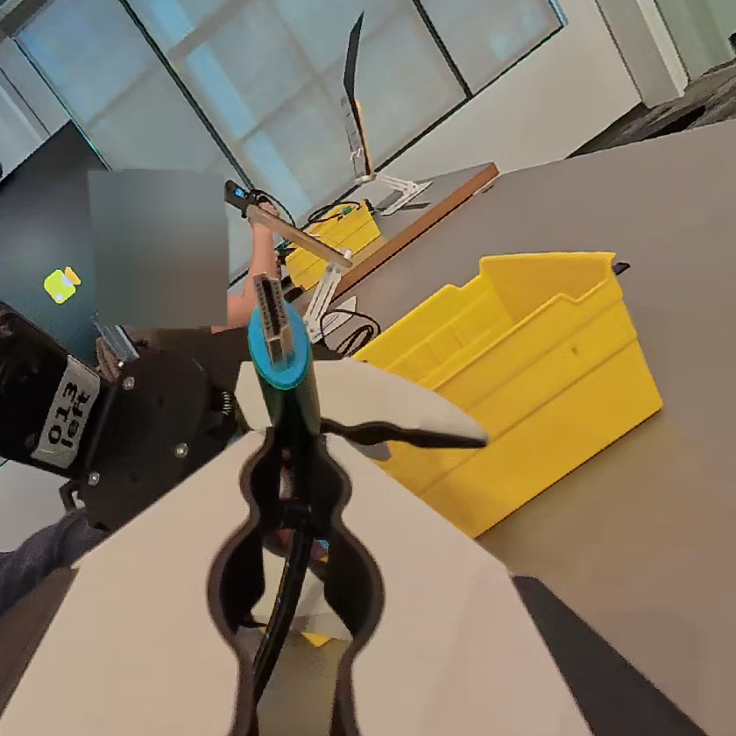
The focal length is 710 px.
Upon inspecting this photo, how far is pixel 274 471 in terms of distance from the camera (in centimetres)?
12.4

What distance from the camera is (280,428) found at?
13.4 centimetres

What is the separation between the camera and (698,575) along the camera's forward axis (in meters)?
0.32

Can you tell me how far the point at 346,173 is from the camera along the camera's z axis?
204.26 inches

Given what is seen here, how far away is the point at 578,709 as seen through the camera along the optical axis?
7.3cm

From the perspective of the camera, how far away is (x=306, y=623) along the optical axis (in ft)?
0.74
